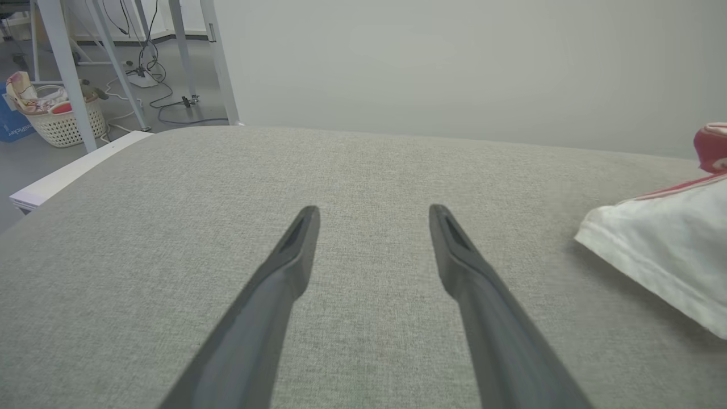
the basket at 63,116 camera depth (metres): 0.944
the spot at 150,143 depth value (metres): 0.360
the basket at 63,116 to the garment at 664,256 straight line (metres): 1.529
